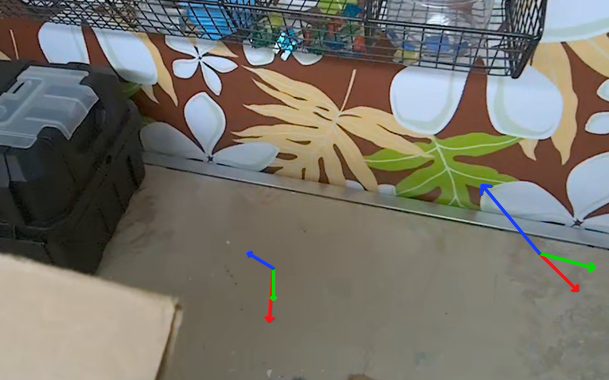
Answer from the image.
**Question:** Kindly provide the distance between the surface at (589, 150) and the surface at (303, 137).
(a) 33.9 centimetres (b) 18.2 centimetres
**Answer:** (a)

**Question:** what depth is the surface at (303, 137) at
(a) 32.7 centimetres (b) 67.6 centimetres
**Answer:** (b)

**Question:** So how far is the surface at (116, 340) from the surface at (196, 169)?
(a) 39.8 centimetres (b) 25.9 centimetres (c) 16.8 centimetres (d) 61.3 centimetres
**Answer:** (d)

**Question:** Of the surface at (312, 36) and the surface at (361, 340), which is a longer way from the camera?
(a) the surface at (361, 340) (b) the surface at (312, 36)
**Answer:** (a)

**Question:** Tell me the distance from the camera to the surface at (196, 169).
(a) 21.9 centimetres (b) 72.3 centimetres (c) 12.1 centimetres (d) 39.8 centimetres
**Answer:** (b)

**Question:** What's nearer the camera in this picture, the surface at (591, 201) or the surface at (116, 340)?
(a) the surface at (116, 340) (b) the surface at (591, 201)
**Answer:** (a)

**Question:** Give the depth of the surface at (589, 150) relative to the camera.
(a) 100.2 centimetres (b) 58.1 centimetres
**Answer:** (b)

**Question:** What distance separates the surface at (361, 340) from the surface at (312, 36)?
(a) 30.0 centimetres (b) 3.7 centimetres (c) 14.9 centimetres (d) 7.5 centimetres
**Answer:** (a)

